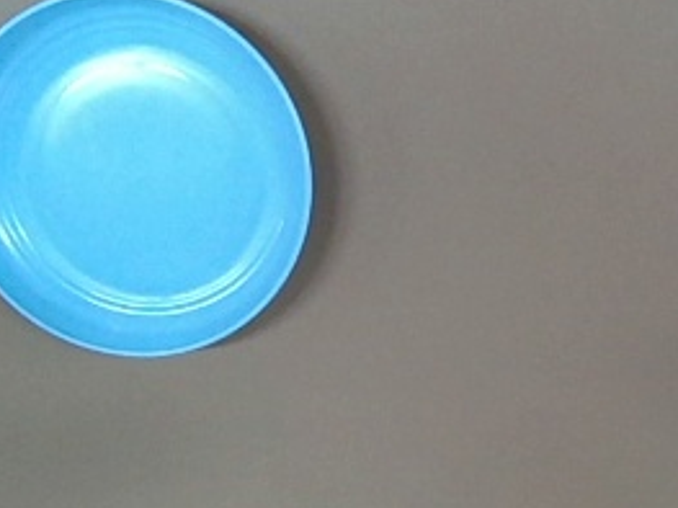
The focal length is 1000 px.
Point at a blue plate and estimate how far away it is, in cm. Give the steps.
Position in the image: (127, 145)
Endpoints: (5, 296), (251, 50)
Size in the image = sqrt((251 - 5)^2 + (296 - 50)^2) = 348 px
Physical size ≈ 19.7 cm
Distance = focal length * physical size / size in the image = 1000 * 19.7 / 348 = 56.6 cm
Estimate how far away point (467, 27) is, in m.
0.531
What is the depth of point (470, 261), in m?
0.560
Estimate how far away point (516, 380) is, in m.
0.575
